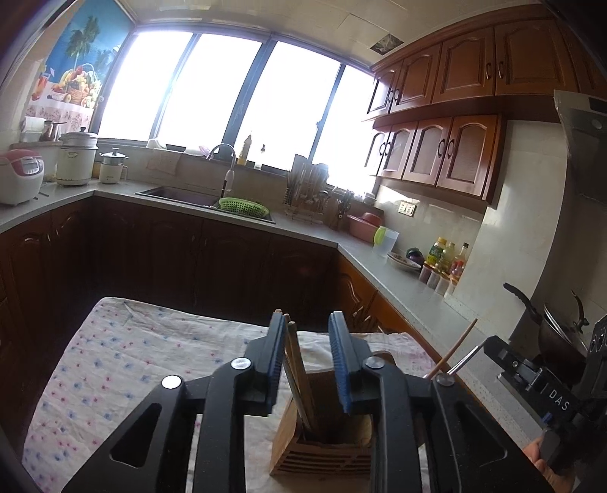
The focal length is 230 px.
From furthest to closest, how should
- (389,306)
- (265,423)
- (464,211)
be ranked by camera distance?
(464,211) → (389,306) → (265,423)

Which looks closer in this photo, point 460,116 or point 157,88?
point 460,116

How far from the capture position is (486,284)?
0.833m

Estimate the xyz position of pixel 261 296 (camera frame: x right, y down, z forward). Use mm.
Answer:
(-277, 252, 1421)

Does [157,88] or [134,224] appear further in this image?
[157,88]

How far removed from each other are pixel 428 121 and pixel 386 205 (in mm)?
865

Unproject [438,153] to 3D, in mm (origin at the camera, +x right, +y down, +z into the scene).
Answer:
(790, -612, 1179)

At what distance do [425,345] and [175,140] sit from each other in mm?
2359

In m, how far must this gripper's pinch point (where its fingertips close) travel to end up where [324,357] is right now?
0.431

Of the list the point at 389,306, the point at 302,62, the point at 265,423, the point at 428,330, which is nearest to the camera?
the point at 265,423

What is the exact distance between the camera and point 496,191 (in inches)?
33.16

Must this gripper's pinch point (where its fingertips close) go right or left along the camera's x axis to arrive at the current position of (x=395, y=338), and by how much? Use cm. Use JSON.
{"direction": "right", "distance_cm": 26.5}

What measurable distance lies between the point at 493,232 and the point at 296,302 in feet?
3.972

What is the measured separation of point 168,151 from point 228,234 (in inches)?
40.22

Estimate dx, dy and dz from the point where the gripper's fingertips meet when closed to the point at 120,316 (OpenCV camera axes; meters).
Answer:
(-0.373, 0.087, 0.224)

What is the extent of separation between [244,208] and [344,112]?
159.6 centimetres

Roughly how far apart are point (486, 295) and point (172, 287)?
1633 mm

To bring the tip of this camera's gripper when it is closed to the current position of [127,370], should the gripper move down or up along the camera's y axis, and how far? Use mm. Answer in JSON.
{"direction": "down", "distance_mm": 147}

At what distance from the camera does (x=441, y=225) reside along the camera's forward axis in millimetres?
1381

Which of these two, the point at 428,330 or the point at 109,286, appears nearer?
the point at 428,330

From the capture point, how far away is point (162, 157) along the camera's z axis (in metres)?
1.524

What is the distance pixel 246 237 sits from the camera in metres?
1.270

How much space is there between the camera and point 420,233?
1.565 m

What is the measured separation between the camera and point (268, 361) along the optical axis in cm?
8.4

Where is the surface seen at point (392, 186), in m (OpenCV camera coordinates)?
(0.732, -0.581, 1.889)

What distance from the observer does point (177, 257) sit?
1195 millimetres

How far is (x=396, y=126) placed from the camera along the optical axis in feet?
5.545
